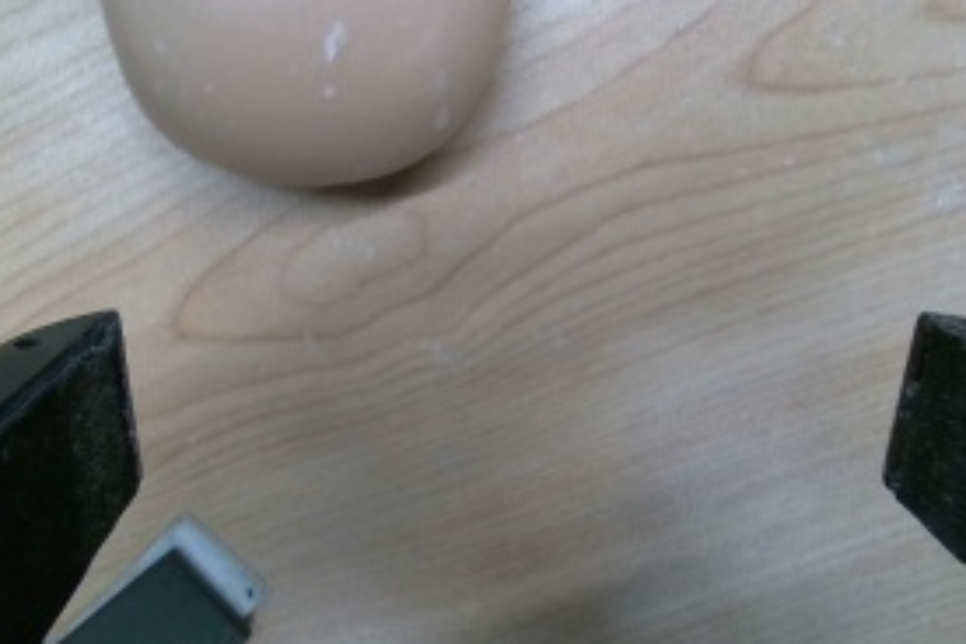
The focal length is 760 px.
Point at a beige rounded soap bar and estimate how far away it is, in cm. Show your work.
Location: (313, 26)
Endpoints: (117, 47), (502, 47)
Size in the image = 502 - 117 = 385 px
Actual size ≈ 5.1 cm
Depth = focal length · actual size / size in the image = 760 · 5.1 / 385 = 10.1 cm
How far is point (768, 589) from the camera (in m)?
0.13
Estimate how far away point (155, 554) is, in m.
0.13
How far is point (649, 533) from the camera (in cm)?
12.9
